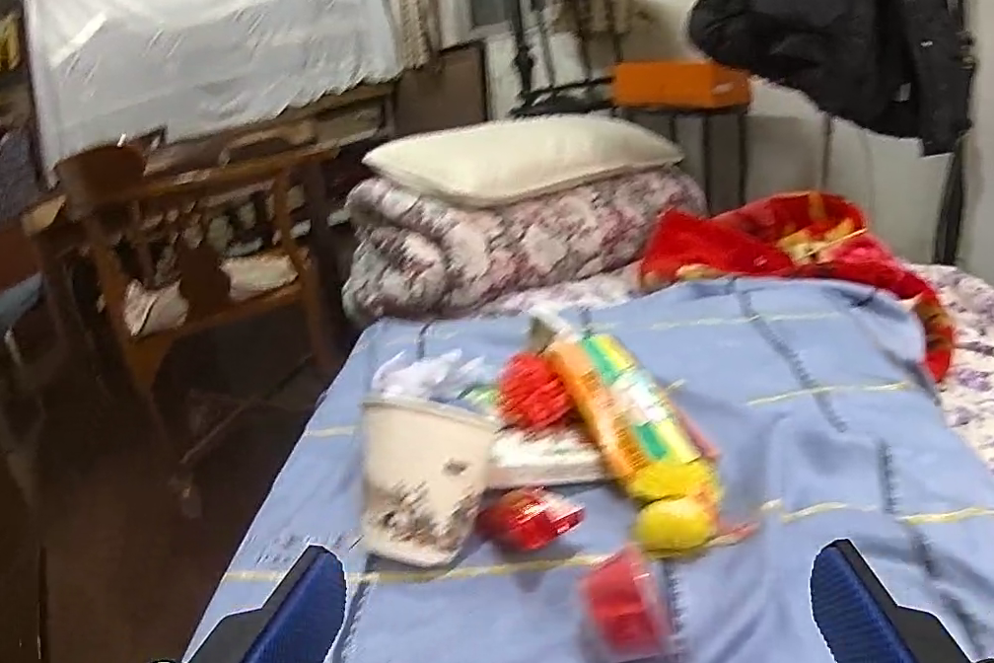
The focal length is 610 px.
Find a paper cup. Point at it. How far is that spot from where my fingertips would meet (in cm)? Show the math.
Where the fingertips would meet: at (579, 540), depth ~ 13.1 cm
Paper cup: at (427, 457), depth ~ 30.6 cm
Forward = object depth - fingertip depth = 30.6 - 13.1 = 17.5 cm
Right of the fingertips ~ -7.9 cm
Down from the fingertips ~ 0.4 cm
Straight-line distance = sqrt(forward**2 + right**2 + down**2) = sqrt(17.5**2 + (-7.9)**2 + 0.4**2) = 19.2 cm
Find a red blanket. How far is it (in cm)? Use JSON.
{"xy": [800, 234], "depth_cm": 108.3}
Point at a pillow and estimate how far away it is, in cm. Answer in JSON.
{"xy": [492, 163], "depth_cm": 117.7}
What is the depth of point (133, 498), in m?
1.168
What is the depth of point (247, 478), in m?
1.224
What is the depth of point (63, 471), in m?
1.278
